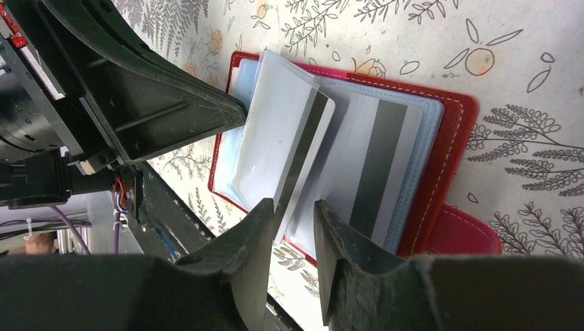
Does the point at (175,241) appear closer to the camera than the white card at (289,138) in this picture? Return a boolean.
false
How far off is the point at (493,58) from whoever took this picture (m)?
~0.101 meters
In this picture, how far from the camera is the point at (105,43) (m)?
~0.169 meters
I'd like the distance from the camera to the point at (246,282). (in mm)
~70 millimeters
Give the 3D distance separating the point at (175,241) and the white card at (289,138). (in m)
~0.237 meters
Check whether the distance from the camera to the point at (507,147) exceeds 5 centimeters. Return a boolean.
true
